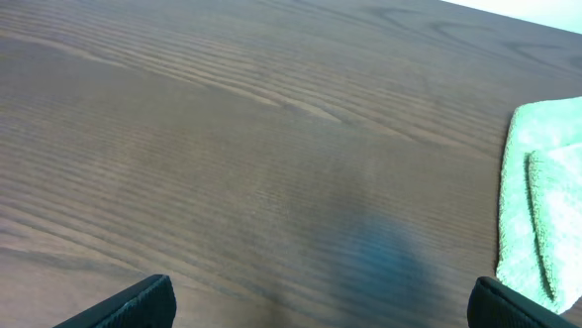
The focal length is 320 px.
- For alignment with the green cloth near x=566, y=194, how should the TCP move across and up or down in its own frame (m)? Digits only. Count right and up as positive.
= (0.225, -0.067)
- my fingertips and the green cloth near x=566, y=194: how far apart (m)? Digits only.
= 0.297
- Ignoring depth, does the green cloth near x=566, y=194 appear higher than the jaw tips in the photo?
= yes
